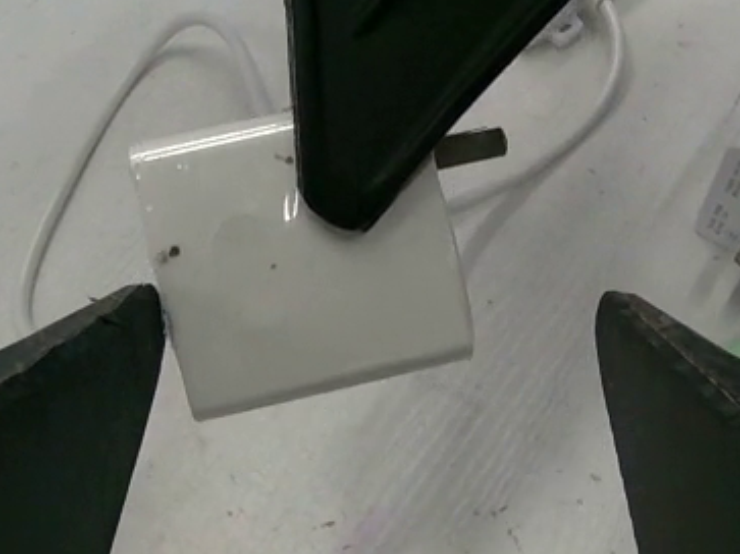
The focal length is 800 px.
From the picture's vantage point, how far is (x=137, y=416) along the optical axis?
0.467ft

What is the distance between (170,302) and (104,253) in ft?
0.647

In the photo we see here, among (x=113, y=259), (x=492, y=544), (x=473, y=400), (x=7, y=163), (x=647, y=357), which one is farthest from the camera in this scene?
(x=7, y=163)

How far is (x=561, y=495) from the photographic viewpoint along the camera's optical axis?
26.7 cm

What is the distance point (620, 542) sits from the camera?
258 millimetres

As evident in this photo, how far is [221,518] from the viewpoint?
11.00 inches

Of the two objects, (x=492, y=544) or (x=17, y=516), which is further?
(x=492, y=544)

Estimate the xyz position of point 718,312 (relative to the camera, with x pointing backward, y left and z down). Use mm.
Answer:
(-287, -127, 13)

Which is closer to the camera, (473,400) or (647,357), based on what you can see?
(647,357)

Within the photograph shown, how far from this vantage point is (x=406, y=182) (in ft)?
0.481

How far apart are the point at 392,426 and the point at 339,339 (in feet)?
0.464

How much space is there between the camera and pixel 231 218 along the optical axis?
147 mm

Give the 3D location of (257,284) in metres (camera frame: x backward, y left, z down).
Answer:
(-0.148, 0.020, 0.001)

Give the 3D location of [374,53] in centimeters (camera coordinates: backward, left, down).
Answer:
(-13.3, -0.1, -3.8)

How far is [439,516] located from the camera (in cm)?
27.0

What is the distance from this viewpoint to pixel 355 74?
134mm

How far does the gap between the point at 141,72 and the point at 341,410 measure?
190 mm

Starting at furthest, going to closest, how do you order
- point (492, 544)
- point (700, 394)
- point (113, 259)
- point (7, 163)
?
point (7, 163)
point (113, 259)
point (492, 544)
point (700, 394)

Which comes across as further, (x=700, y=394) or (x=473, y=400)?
(x=473, y=400)

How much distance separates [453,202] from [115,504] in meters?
0.212

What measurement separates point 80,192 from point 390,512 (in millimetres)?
189

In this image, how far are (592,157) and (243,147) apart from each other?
21.0cm

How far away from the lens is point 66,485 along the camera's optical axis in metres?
0.113
